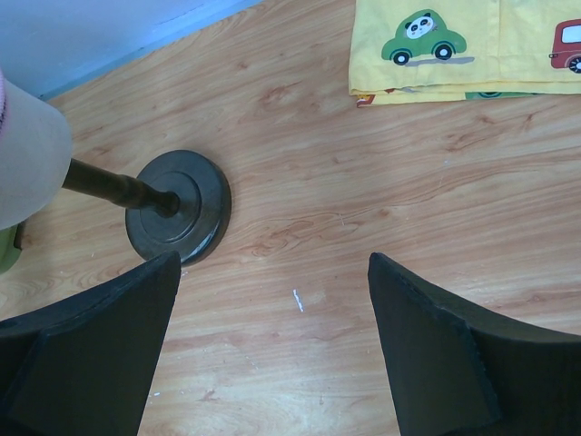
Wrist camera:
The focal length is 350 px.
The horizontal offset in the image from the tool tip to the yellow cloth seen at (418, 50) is 15 cm right.
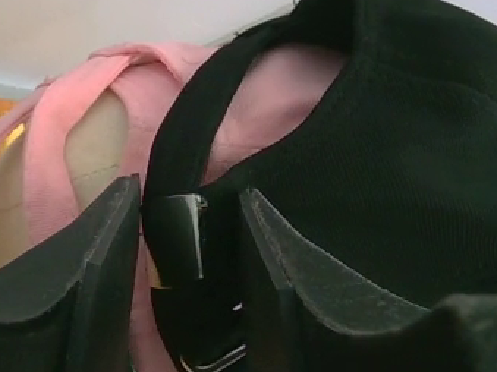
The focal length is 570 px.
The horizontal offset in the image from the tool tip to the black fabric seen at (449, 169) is 7 cm right.
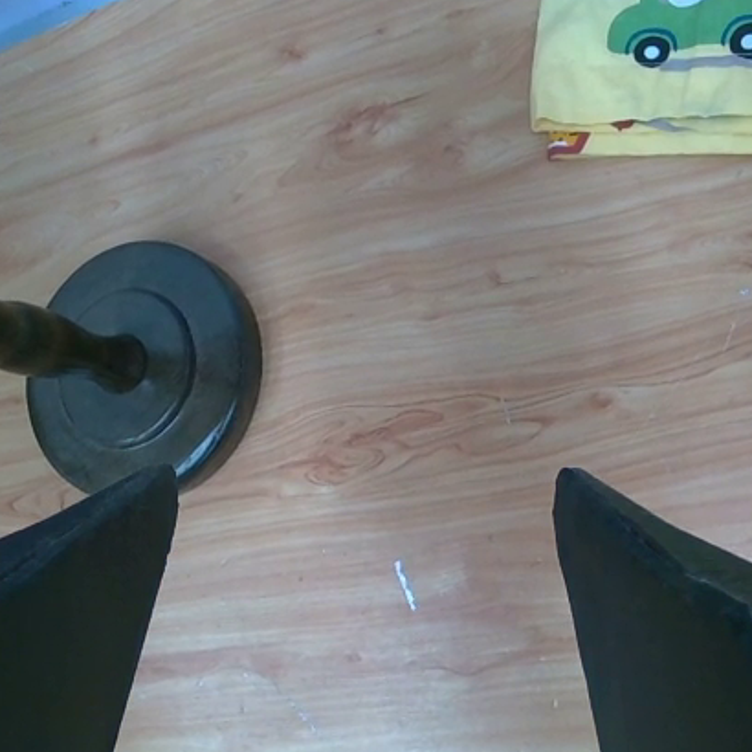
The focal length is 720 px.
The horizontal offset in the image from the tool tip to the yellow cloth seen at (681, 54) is 15 cm right.
